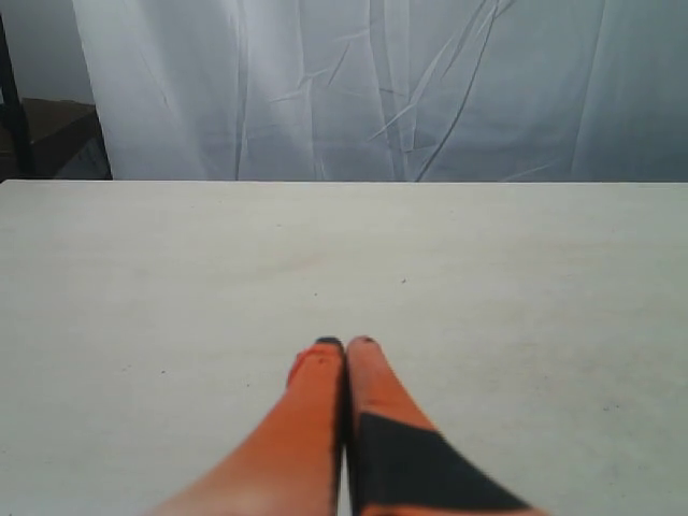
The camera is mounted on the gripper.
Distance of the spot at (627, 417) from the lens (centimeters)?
~35.2 cm
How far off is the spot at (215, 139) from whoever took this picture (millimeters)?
~785 mm
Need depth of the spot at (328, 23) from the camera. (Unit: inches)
~28.7 in
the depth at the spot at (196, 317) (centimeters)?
~44.1 cm
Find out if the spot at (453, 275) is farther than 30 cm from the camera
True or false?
True
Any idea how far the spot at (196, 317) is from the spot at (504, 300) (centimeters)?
~26.5 cm
